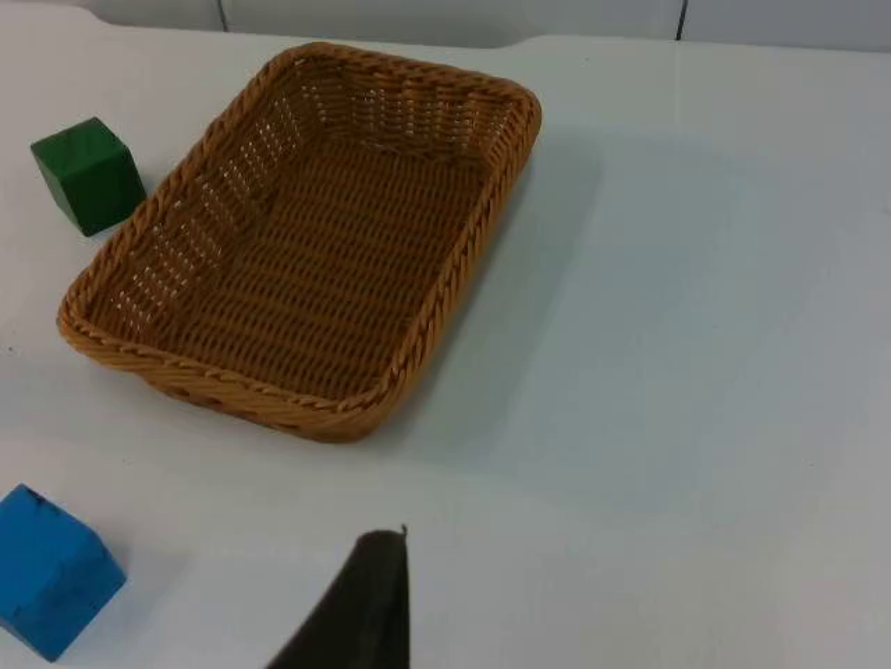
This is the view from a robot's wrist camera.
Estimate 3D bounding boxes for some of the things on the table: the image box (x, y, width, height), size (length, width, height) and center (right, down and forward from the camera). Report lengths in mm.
1. brown wicker basket: [58, 43, 484, 397]; [288, 194, 66]; [-68, -57, 521] mm

